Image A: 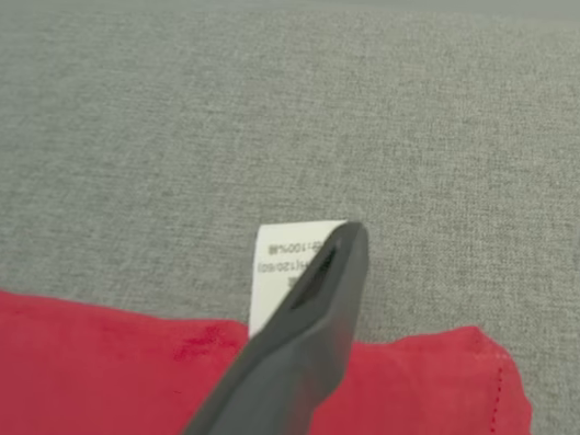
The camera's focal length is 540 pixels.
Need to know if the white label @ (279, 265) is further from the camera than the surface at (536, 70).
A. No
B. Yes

A. No

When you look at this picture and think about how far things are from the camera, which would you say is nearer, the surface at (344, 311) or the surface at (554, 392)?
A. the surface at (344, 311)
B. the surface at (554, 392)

A. the surface at (344, 311)

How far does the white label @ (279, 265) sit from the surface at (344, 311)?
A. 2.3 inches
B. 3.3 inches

A. 2.3 inches

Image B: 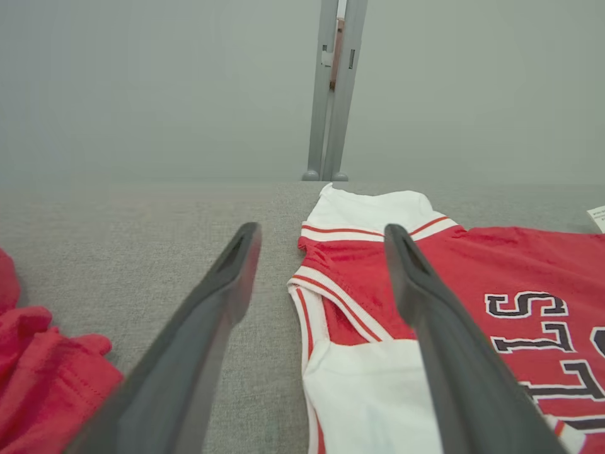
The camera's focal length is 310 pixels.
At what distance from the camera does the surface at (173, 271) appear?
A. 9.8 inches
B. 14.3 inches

A. 9.8 inches

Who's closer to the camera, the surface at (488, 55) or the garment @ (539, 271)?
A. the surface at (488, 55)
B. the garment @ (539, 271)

B. the garment @ (539, 271)

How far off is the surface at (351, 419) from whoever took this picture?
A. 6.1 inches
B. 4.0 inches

A. 6.1 inches

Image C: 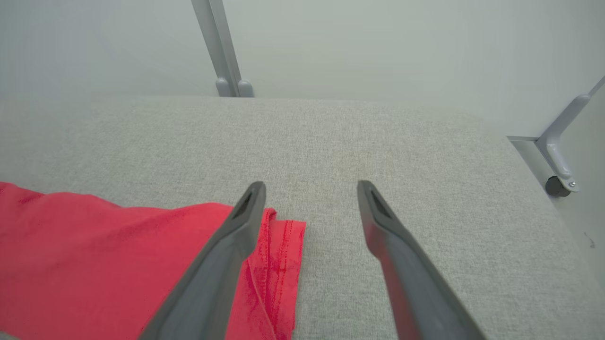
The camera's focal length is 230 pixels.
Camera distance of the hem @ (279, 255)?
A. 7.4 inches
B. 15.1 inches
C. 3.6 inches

A. 7.4 inches

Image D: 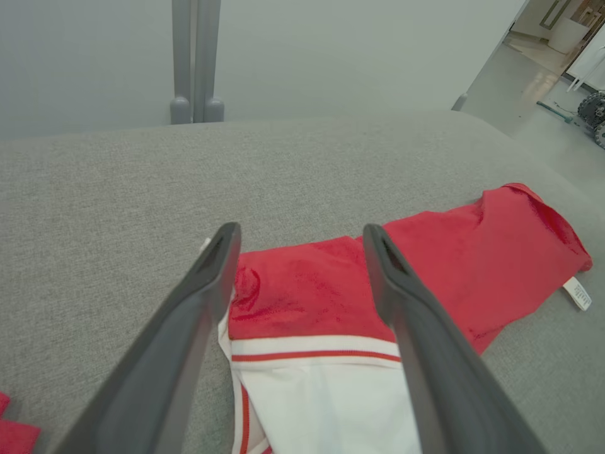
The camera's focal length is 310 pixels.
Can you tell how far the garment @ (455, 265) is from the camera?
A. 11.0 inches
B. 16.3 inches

A. 11.0 inches

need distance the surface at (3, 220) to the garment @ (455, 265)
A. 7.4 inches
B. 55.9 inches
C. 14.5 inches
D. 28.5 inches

C. 14.5 inches

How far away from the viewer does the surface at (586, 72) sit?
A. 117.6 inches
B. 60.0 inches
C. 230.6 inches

A. 117.6 inches

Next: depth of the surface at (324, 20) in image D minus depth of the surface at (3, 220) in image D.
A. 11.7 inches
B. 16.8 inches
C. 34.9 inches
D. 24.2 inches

B. 16.8 inches

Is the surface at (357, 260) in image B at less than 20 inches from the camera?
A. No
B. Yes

B. Yes

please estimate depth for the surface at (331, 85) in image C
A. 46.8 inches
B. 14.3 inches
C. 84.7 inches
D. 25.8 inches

D. 25.8 inches

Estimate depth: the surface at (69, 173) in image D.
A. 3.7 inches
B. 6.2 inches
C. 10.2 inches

C. 10.2 inches

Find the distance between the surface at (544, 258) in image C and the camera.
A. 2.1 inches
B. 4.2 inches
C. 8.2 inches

C. 8.2 inches

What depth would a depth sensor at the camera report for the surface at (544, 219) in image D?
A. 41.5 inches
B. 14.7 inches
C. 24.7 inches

B. 14.7 inches

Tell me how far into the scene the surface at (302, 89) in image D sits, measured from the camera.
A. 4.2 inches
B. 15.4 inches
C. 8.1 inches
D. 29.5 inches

D. 29.5 inches

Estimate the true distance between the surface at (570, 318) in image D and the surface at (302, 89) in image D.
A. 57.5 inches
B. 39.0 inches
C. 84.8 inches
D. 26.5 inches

D. 26.5 inches

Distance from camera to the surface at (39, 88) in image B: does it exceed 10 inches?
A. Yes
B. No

A. Yes

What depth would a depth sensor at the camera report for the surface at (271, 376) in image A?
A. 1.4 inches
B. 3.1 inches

B. 3.1 inches

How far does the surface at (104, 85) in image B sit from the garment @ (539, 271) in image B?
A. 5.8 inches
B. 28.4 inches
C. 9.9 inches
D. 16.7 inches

B. 28.4 inches

